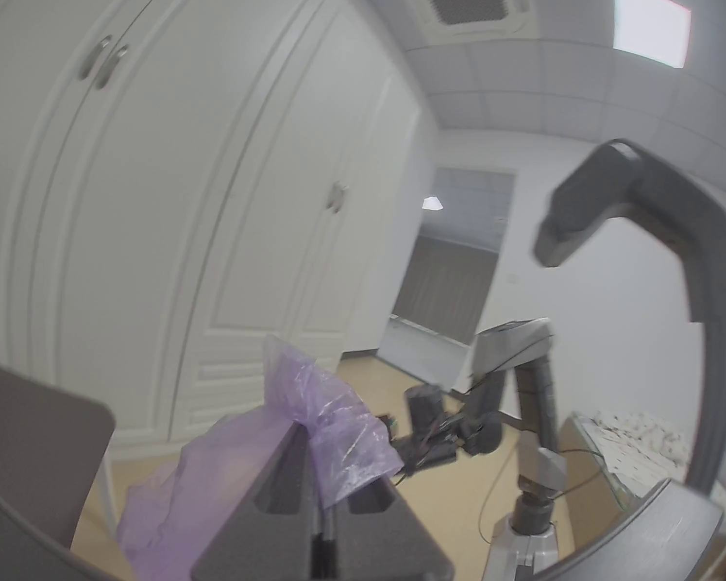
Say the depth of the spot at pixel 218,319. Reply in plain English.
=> The range from the camera to the spot at pixel 218,319 is 64.9 cm.
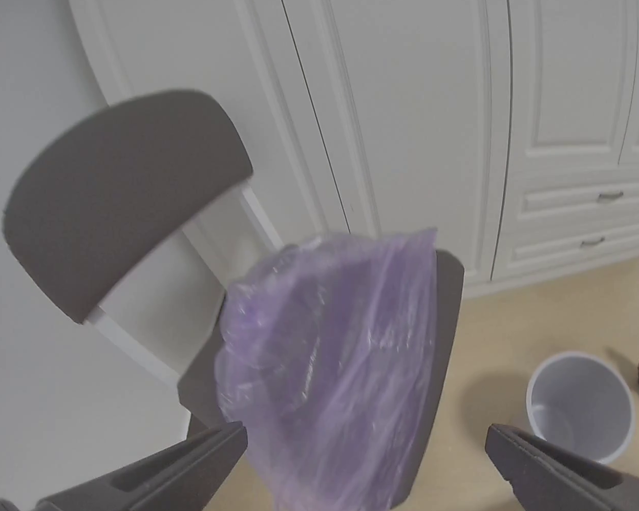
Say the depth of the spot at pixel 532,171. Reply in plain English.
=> The range from the camera to the spot at pixel 532,171 is 51.3 cm.
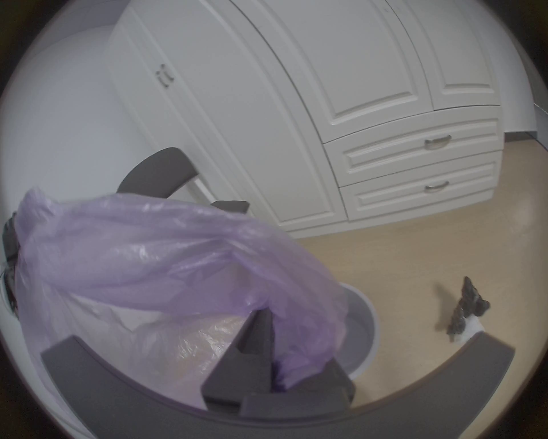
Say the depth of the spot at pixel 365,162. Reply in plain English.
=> The range from the camera to the spot at pixel 365,162 is 44.6 cm.
